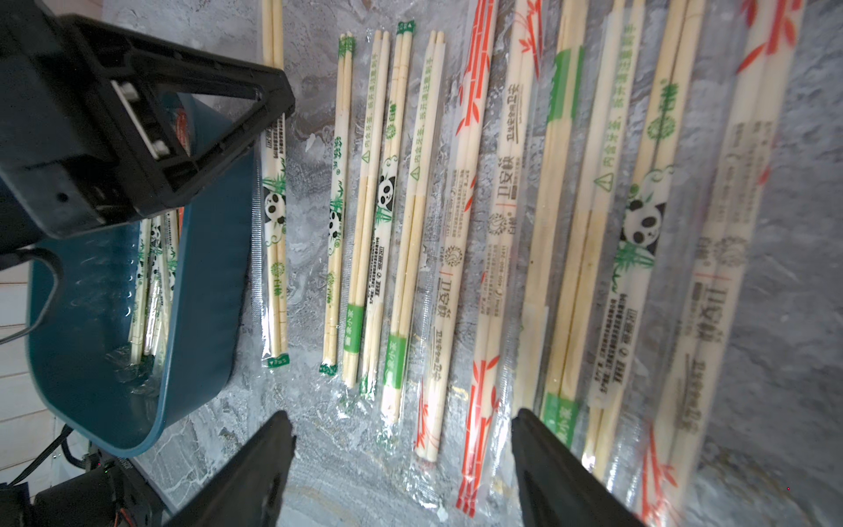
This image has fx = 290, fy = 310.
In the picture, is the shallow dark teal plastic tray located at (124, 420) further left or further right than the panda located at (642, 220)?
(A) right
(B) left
(B)
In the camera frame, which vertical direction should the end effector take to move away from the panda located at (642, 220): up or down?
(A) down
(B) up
(A)
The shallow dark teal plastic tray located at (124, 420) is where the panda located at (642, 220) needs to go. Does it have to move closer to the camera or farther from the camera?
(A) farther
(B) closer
(A)
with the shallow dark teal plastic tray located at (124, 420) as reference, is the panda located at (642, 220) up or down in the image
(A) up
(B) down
(A)
